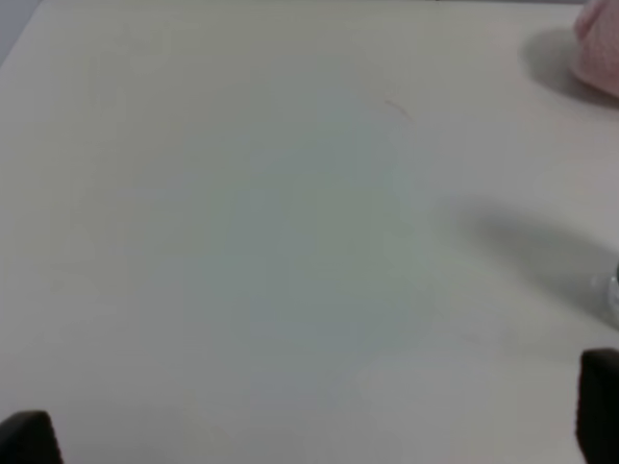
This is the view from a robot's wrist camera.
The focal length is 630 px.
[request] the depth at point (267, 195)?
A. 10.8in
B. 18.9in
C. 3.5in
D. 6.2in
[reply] B.
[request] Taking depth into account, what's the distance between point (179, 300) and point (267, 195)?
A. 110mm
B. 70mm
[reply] A.
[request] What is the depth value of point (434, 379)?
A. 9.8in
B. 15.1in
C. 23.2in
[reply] B.
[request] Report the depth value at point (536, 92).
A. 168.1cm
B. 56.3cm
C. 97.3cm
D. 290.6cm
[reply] B.
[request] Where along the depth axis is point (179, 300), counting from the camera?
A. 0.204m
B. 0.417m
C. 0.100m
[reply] B.
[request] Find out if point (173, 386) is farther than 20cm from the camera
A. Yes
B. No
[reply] A.
